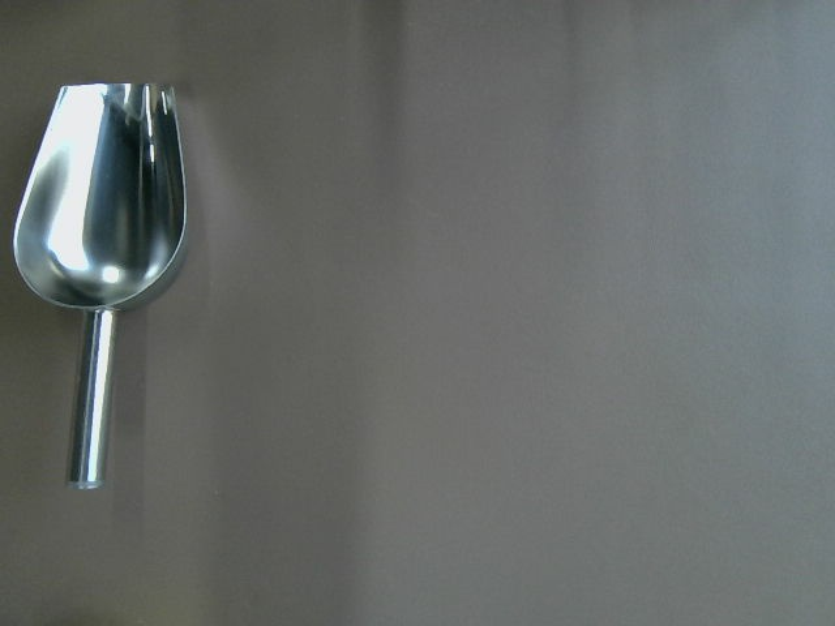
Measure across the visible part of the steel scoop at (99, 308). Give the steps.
Physical size: about 23.2 cm
Edge pixels: (99, 84), (99, 485)
Size in pixels = 485 - 84 = 401 px
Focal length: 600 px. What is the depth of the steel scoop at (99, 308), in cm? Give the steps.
Depth = focal length * physical size / size in pixels = 600 * 23.2 / 401 = 34.7 cm
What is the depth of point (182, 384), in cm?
36.6
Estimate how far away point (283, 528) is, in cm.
36.0
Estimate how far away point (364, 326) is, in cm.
36.2
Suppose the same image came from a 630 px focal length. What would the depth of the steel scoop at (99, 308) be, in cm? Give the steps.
Depth = focal length * physical size / size in pixels = 630 * 23.2 / 401 = 36.4 cm
